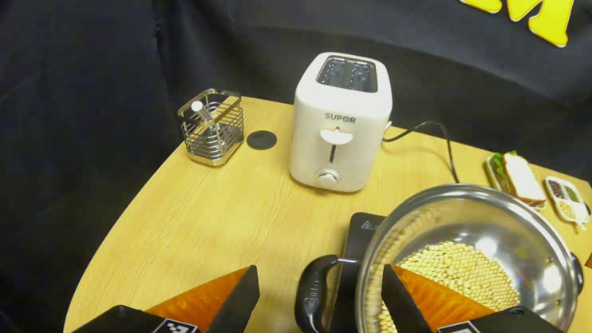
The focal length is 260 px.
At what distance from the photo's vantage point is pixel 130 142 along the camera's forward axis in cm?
53.2

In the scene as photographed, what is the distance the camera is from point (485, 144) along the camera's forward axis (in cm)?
53.2

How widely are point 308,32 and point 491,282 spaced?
55.5cm

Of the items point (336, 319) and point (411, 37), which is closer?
point (336, 319)

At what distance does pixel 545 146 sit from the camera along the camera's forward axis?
473 millimetres

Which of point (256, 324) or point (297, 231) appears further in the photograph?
point (297, 231)

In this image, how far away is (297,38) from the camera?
0.460m

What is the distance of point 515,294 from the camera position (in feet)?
0.576

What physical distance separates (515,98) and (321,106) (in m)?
0.530

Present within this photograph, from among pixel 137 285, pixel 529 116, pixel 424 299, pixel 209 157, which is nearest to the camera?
pixel 424 299

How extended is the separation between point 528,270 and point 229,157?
0.456 m

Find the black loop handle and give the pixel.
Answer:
(310, 295)

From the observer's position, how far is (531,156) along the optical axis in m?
0.508

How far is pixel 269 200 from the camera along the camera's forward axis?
1.103 feet

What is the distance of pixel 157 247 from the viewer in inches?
10.36

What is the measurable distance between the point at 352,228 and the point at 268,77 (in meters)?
0.422

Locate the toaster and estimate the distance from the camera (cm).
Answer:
(342,119), 26.9 cm

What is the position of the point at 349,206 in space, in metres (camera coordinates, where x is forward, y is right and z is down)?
(0.337, 0.071, 0.062)

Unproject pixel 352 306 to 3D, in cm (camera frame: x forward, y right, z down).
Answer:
(19.7, 4.7, 14.6)
